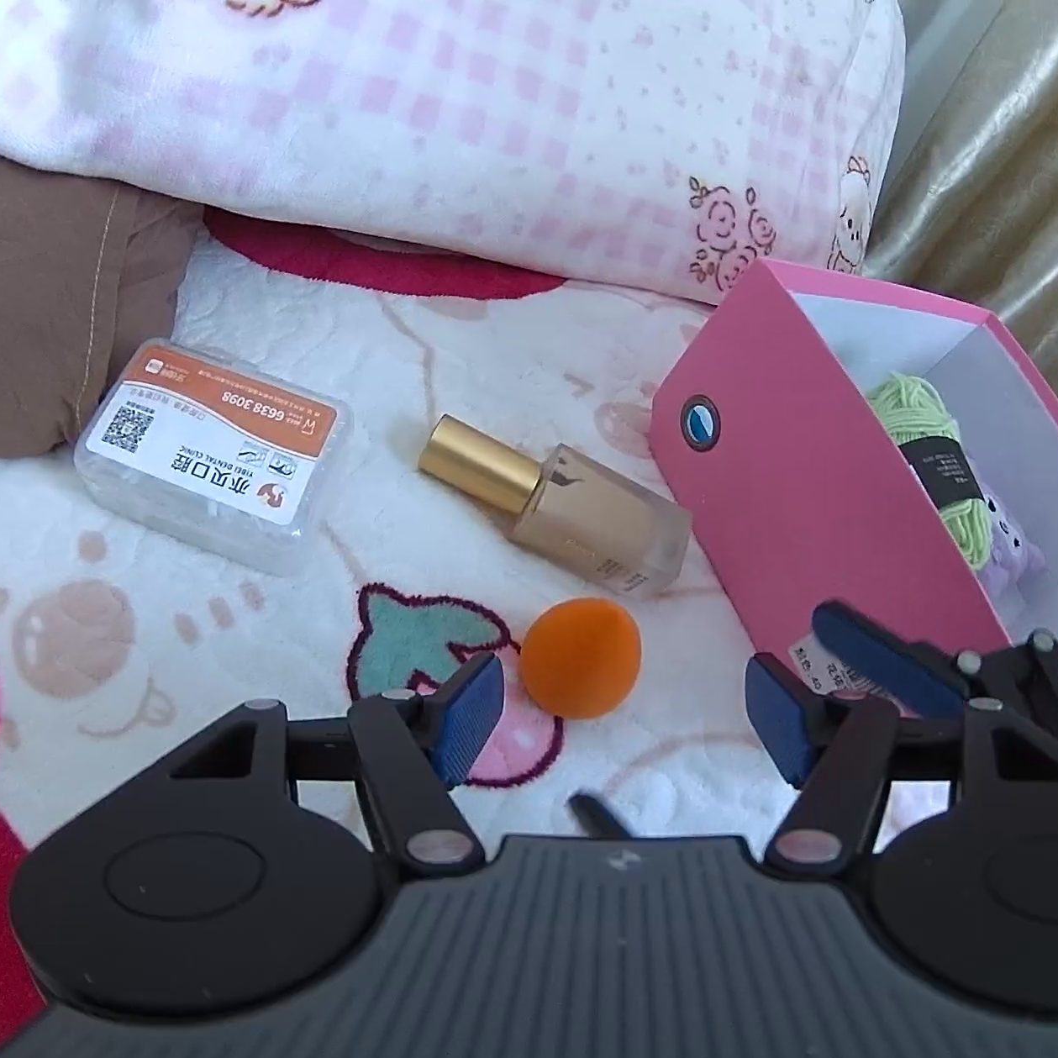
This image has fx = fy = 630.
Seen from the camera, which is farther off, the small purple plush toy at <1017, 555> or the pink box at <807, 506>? The small purple plush toy.
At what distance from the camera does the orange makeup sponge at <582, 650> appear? 19.4cm.
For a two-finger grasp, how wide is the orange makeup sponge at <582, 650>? 3.9cm.
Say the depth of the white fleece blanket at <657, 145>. 31.2cm.
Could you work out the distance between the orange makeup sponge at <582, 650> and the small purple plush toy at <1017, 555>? 33.5cm.
